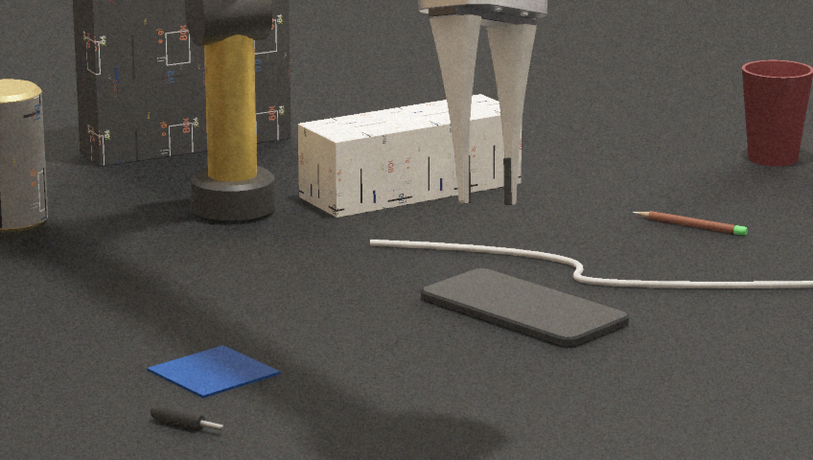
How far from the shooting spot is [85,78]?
85.32 inches

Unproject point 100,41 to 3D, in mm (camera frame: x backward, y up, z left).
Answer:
(-2134, 176, 286)

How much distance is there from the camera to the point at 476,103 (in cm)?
212.1

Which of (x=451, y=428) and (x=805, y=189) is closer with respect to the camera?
(x=451, y=428)

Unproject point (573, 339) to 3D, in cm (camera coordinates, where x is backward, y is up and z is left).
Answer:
(-172.2, -8.3, -12.6)

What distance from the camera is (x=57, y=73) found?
98.64 inches

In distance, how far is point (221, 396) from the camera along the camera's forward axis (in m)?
1.64

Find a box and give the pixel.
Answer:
(396, 157)

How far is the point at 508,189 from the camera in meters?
1.54

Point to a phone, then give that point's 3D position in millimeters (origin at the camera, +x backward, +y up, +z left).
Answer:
[525, 307], at (-1784, -60, -93)

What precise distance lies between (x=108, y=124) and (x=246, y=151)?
0.701 ft

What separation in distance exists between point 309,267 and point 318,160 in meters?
0.17

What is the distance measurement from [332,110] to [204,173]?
0.35m

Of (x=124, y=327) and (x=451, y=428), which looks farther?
(x=124, y=327)

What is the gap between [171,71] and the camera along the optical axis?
2.18 metres

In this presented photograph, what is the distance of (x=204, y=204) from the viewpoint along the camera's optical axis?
6.582 ft

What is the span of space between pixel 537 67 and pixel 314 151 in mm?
553

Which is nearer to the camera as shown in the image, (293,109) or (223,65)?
(223,65)

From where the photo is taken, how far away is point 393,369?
5.521 ft
